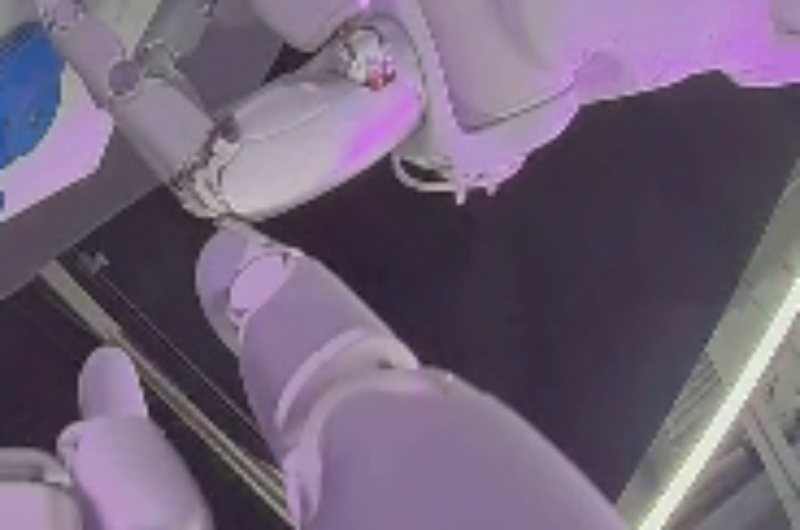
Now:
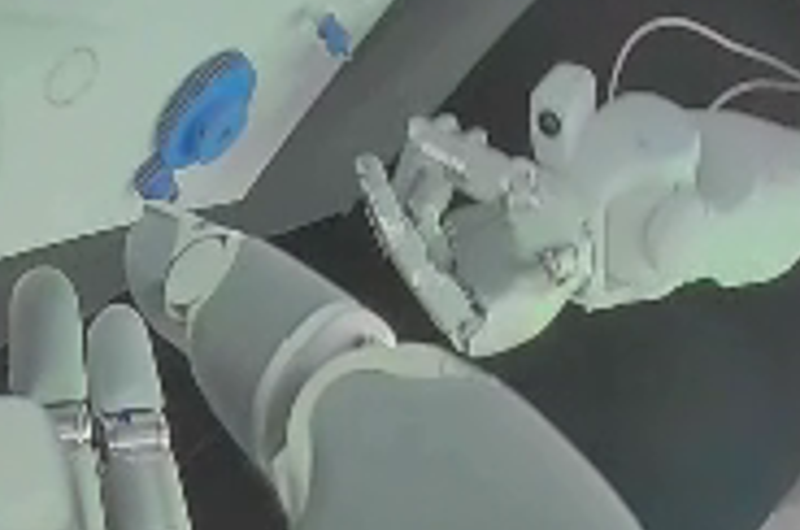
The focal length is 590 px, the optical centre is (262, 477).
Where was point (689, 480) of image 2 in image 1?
[626, 315]
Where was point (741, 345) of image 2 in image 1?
[658, 168]
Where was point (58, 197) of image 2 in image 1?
out of view
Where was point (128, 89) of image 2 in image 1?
out of view
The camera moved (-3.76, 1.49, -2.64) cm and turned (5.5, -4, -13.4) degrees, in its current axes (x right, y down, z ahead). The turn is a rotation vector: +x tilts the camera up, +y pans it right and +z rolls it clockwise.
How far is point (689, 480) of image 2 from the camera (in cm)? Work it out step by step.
Match in image 1: (626, 315)
Lens distortion: too large to triangulate
Depth by eye ≈ 87.1 cm
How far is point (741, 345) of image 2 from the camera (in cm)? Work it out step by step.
Match in image 1: (658, 168)
Lens distortion: too large to triangulate
Depth by eye ≈ 78.9 cm
